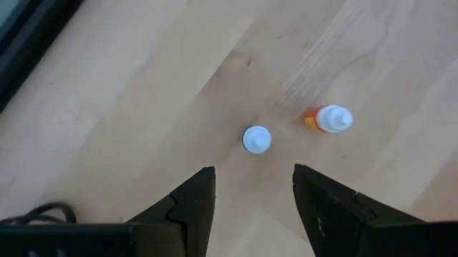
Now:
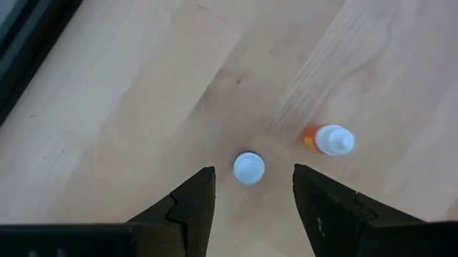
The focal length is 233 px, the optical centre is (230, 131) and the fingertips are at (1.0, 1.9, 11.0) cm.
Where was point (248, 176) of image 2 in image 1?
[257, 145]
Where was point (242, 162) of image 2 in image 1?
[251, 133]
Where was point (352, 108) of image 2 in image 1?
[350, 93]
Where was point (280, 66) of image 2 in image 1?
[287, 51]
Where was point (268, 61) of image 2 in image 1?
[276, 46]
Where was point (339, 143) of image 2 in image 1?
[338, 120]
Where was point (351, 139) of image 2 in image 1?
[349, 117]
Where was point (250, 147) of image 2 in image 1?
[256, 123]
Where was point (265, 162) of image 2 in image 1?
[271, 134]
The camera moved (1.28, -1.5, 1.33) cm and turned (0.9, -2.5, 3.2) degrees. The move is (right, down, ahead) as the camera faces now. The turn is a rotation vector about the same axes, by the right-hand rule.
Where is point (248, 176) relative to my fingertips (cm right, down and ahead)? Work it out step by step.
Match in image 1: (257, 145)
Lens distortion: small
Corrected for the turn = (257, 145) rotated by (-0.9, 2.5, -3.2) degrees = (268, 147)
Shift in y = 147 - 176 = -29 px
Pixels from centre = 147 - 131 = 16 px
Depth = (focal length * move down - pixels from centre * move ahead) / shift = (233 * (-1.5) - 16 * 1.33) / (-29) = (-349.5 - 21.28) / (-29) = -370.78 / (-29) = 12.8 cm
Right of the camera = (x - centre x) * depth / focal length = (248 - 230) * 12.8 / 233 = 1.0 cm
Down from the camera = (y - centre y) * depth / focal length = (176 - 131) * 12.8 / 233 = 2.5 cm
Offset = (right, down, depth) - fingertips = (1.0, 2.5, 12.8) - (1.0, 1.9, 11.0) = (0.0, 0.6, 1.8) cm
If I closed now, would that point be between the fingertips? no
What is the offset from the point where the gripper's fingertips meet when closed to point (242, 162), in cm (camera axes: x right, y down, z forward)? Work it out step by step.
Match in image 1: (251, 133)
Lens distortion: small
Corrected for the turn = (251, 133) rotated by (-0.9, 2.5, -3.2) degrees = (261, 135)
Shift in y = 135 - 162 = -27 px
Pixels from centre = 135 - 131 = 4 px
Depth = (focal length * move down - pixels from centre * move ahead) / shift = (233 * (-1.5) - 4 * 1.33) / (-27) = (-349.5 - 5.32) / (-27) = -354.82 / (-27) = 13.1 cm
Right of the camera = (x - centre x) * depth / focal length = (242 - 230) * 13.1 / 233 = 0.7 cm
Down from the camera = (y - centre y) * depth / focal length = (162 - 131) * 13.1 / 233 = 1.7 cm
Offset = (right, down, depth) - fingertips = (0.7, 1.7, 13.1) - (1.0, 1.9, 11.0) = (-0.3, -0.2, 2.1) cm
If I closed now, would that point be between the fingertips? no
